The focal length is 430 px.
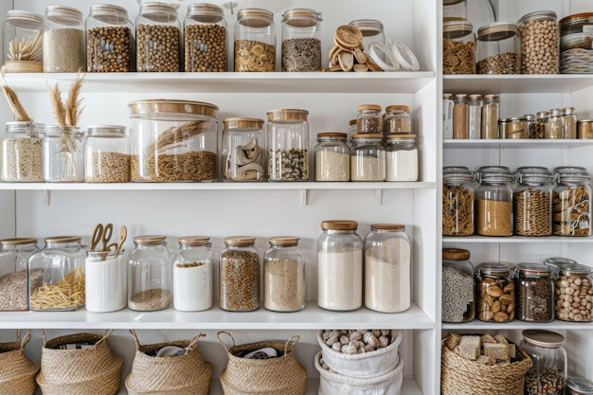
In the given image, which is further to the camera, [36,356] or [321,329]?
[36,356]

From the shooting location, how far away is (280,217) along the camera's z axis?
5.93 ft

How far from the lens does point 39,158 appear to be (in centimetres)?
157

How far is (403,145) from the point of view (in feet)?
5.25

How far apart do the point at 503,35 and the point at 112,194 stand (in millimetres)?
1640

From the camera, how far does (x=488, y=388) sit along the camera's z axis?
146cm

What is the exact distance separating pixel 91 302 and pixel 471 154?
1578mm

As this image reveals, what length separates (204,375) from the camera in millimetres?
1639

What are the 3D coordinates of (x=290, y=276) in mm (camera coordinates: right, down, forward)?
(-23, 289, 1599)

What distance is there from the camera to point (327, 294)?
1.62 metres

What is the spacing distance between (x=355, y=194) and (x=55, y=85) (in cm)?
120

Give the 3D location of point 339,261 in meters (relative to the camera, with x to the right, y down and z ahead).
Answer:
(0.16, 0.24, 1.60)

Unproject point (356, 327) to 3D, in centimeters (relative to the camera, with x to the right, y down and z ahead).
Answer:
(21, 45, 150)

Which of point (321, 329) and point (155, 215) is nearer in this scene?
point (321, 329)

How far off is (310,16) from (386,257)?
0.93 metres

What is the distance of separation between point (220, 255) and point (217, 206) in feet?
0.75

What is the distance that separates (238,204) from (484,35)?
3.76 ft

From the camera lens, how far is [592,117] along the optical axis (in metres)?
1.65

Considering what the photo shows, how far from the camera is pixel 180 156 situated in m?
1.53

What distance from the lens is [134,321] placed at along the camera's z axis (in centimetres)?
152
